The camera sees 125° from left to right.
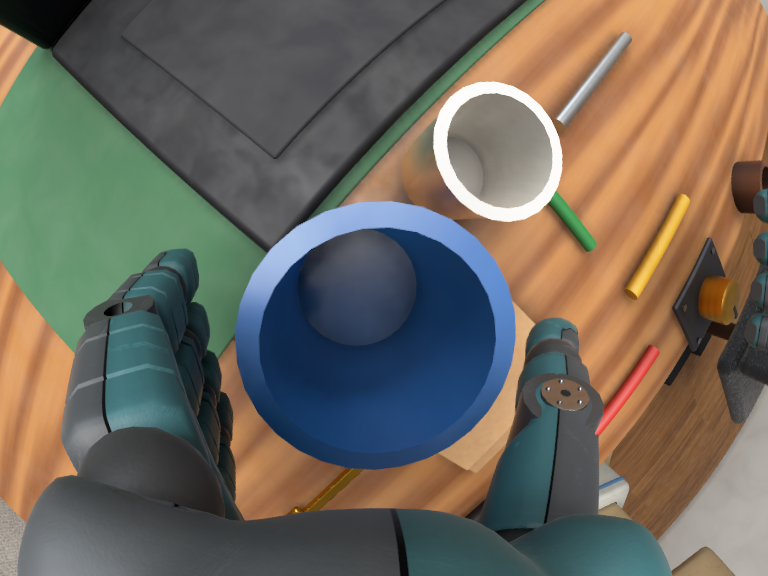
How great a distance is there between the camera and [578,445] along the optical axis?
0.086m

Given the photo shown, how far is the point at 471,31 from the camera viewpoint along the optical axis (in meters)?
0.206

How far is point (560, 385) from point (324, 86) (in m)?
0.210

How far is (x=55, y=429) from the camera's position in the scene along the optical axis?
223 millimetres

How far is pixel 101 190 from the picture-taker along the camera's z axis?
7.78 inches

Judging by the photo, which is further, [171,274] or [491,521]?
[171,274]

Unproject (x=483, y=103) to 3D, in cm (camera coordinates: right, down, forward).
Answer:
(5.1, -9.4, 15.7)

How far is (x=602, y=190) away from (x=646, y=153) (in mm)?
81

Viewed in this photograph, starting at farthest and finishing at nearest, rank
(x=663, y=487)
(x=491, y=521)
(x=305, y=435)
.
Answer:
(x=663, y=487) → (x=305, y=435) → (x=491, y=521)

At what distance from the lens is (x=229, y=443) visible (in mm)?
160

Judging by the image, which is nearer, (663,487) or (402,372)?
(402,372)

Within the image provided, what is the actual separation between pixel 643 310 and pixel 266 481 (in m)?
0.390

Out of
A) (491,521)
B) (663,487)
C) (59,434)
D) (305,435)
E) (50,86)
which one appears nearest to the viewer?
(491,521)

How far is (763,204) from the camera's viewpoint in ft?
0.413

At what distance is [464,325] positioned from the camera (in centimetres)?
14.8

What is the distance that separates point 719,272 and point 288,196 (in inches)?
18.89

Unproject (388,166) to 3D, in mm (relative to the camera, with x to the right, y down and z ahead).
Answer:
(3, -83, 231)

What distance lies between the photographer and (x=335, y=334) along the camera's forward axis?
236 millimetres

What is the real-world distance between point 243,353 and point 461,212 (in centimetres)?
12.4

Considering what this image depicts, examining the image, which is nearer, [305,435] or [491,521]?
[491,521]

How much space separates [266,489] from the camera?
0.856 ft

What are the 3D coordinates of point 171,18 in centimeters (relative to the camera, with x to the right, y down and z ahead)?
(-15.5, -19.6, 16.9)

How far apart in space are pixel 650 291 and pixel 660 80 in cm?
23.2
